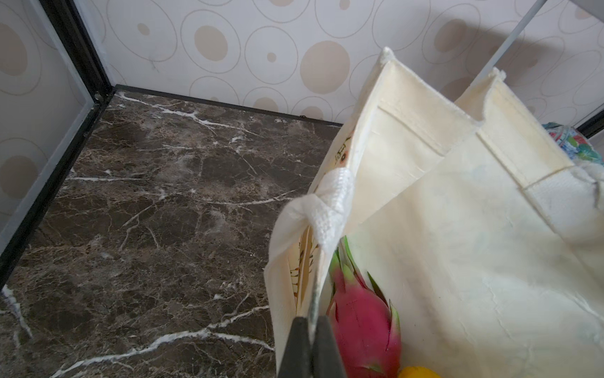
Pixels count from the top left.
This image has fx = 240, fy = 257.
I'm checking: the surface at column 52, row 139 further than 20 cm from the camera?
yes
From where this photo was taken, how far away is the surface at column 250, row 244? In cm, please.
35.9 cm
depth from camera for the surface at column 270, row 326
In cm, please.
30.6 cm
Need depth of the surface at column 192, row 260 from the camera. In cm, please.
32.9 cm
I'd like the distance from the camera to the surface at column 162, row 320. In cm, please.
28.5 cm
Camera-to-surface at column 496, row 87 range? In cm, please.
16.3 cm
How far do you reckon the surface at column 250, row 244 is from the surface at column 292, row 348? In cm, please.
29.6 cm
How much distance lies between the surface at column 52, row 139 and the surface at column 270, row 326, point to point? In cm, please.
45.7 cm
